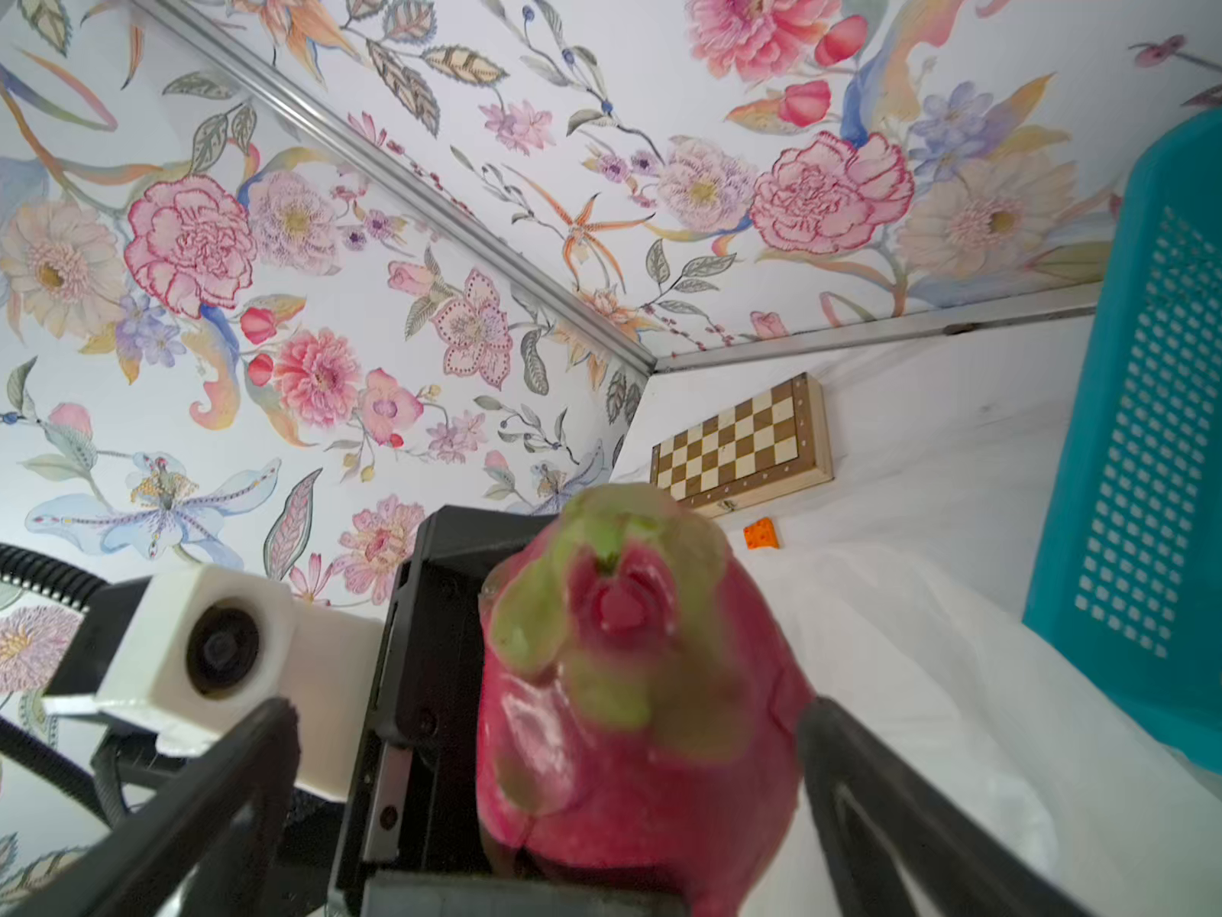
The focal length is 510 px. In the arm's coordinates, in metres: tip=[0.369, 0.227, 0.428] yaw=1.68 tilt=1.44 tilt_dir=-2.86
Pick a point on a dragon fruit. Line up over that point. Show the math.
Dragon fruit: at (648, 695)
Where the gripper would land: (612, 754)
Error right in the image ~ 0.012 m
Error up in the image ~ 0.007 m
Image right, in the arm's axes = (cos(yaw), sin(yaw)) = (cos(1.68), sin(1.68)) = (-0.109, 0.994)
Image up, in the arm's axes = (-sin(yaw), cos(yaw)) = (-0.994, -0.109)
Move = error right * image right + error up * image up = 0.012 * (-0.109, 0.994) + 0.007 * (-0.994, -0.109) = (-0.008, 0.011) m
Target = tip + move = (0.369, 0.227) + (-0.008, 0.011) = (0.361, 0.238) m
Distance to move = sqrt((-0.008)**2 + 0.011**2) = 0.014 m
Lined up already (within 0.02 m)? 0.014 < 0.02, so yes
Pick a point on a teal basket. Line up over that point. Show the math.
Teal basket: at (1133, 517)
Where the gripper would land: (612, 754)
Error right in the image ~ 0.117 m
Error up in the image ~ 0.158 m
Image right, in the arm's axes = (cos(yaw), sin(yaw)) = (cos(1.68), sin(1.68)) = (-0.109, 0.994)
Image up, in the arm's axes = (-sin(yaw), cos(yaw)) = (-0.994, -0.109)
Move = error right * image right + error up * image up = 0.117 * (-0.109, 0.994) + 0.158 * (-0.994, -0.109) = (-0.170, 0.099) m
Target = tip + move = (0.369, 0.227) + (-0.170, 0.099) = (0.199, 0.326) m
Distance to move = sqrt((-0.170)**2 + 0.099**2) = 0.197 m
Lined up already (within 0.02 m)? 0.197 >= 0.02, so no
